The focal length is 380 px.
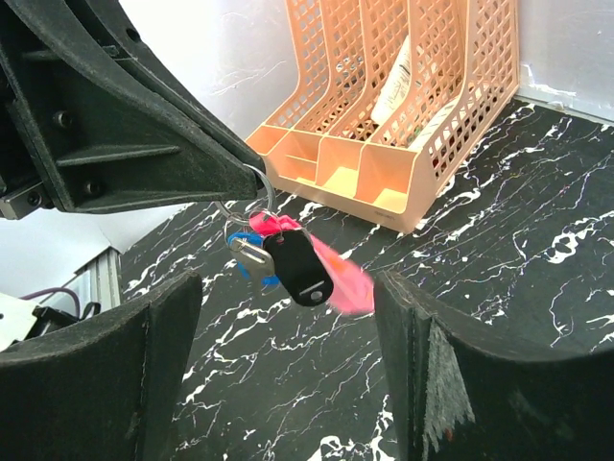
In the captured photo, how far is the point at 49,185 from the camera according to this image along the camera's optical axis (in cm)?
15.7

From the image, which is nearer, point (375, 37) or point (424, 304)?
point (424, 304)

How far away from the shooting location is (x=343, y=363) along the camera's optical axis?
41.9 cm

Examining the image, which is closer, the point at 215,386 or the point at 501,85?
the point at 215,386

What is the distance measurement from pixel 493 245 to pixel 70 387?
44.7 centimetres

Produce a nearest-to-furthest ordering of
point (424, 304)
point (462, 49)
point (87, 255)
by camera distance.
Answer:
point (424, 304) → point (462, 49) → point (87, 255)

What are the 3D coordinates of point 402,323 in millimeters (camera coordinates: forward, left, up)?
(111, -28, -26)

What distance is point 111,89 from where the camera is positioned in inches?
5.39

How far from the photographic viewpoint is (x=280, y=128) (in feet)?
2.069

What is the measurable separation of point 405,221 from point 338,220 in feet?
0.389

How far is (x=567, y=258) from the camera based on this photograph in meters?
0.386

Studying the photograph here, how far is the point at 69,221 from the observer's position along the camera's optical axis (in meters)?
0.743

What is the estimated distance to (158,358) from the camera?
0.103 meters

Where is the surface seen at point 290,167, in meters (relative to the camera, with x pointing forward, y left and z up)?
(0.626, 0.029, 0.110)

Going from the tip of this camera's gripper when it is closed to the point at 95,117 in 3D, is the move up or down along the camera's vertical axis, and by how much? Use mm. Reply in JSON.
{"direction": "up", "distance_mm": 64}

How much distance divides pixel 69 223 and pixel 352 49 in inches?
24.99

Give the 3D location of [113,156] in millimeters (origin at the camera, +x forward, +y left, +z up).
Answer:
(153, 79, 32)

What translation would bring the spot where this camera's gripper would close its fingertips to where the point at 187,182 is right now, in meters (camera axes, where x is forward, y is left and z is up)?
(0.012, 0.043, 0.039)

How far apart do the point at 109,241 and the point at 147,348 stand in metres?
0.801

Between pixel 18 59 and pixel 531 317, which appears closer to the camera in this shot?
pixel 18 59

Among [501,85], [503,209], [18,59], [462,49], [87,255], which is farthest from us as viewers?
[87,255]

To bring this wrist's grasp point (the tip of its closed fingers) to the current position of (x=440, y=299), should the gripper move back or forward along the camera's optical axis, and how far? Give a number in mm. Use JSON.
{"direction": "forward", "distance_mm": 269}

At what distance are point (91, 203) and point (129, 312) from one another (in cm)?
9.2

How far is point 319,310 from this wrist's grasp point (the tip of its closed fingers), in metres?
0.338

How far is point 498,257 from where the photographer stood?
1.375 feet

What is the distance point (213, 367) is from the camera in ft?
1.617

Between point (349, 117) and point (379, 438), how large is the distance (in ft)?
1.434
